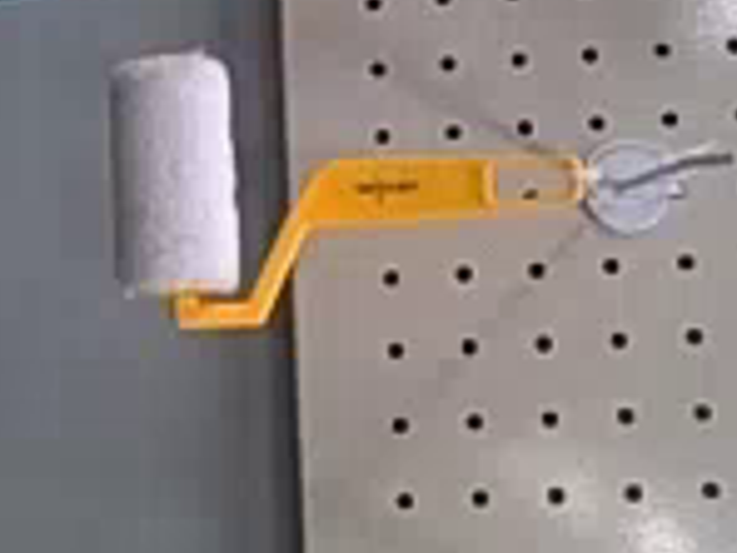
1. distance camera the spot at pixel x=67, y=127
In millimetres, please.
474 millimetres
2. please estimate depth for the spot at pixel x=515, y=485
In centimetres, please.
43.4 centimetres
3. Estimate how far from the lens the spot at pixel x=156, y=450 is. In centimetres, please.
46.2 centimetres
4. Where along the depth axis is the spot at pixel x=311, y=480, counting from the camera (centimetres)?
43.4 centimetres
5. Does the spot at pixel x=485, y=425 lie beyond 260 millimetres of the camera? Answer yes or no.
Yes
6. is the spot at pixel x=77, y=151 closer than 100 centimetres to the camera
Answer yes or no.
Yes
